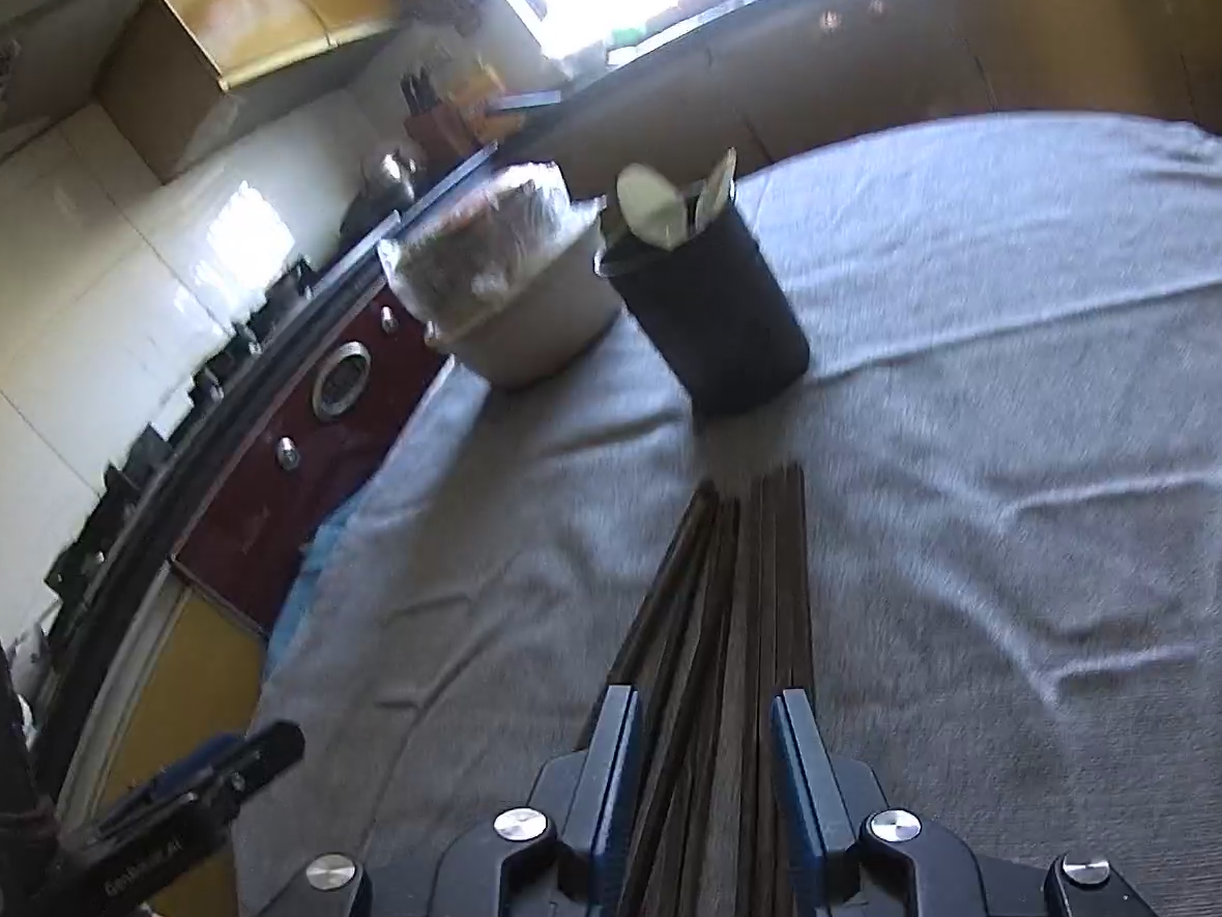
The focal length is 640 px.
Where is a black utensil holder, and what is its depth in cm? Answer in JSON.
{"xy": [730, 306], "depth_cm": 29.0}
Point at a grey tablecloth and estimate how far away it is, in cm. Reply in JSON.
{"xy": [1103, 430], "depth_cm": 21.1}
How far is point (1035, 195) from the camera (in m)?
0.333
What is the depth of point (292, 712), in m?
0.393
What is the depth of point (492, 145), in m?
0.987
